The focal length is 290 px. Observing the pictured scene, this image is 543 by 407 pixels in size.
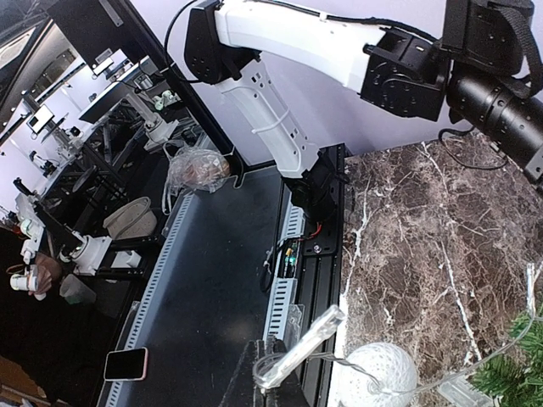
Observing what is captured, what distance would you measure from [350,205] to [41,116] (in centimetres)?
338.7

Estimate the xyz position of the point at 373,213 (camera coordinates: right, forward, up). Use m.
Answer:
(0.211, 0.531, -0.018)

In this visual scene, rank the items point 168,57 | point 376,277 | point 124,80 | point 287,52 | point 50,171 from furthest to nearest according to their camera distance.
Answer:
point 50,171 > point 124,80 > point 168,57 > point 376,277 > point 287,52

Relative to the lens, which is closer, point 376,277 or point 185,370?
point 376,277

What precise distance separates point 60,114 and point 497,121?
3.793 m

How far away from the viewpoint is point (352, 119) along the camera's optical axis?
0.646m

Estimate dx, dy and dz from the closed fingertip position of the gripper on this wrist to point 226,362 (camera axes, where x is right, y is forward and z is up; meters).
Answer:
(-0.066, 0.371, -0.231)

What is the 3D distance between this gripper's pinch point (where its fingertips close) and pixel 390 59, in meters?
0.233

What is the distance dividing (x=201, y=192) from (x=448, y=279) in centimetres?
69.4

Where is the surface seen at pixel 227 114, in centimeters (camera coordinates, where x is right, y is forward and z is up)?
(-8.9, 69.9, 22.4)

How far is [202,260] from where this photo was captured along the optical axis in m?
0.670

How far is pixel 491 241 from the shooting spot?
37.2cm

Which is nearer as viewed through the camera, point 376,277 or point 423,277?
point 423,277

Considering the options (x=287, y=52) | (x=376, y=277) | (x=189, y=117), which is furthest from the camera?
(x=189, y=117)

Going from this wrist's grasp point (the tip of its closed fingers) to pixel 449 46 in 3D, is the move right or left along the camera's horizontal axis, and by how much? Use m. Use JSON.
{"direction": "right", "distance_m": 0.147}

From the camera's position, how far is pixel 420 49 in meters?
0.212

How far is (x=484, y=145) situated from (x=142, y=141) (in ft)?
12.307

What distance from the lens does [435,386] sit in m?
0.291

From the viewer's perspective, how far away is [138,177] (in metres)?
3.188

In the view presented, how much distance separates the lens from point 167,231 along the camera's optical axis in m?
0.820

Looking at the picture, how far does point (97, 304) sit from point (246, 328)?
55.4cm

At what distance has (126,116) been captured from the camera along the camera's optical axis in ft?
11.510

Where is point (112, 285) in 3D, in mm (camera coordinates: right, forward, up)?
(-462, 786, -249)

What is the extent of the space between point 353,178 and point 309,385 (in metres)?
0.424

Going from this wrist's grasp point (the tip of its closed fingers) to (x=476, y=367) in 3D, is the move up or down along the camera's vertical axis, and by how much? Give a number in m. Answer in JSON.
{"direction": "down", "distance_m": 0.169}

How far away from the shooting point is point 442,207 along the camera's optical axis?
0.460 m
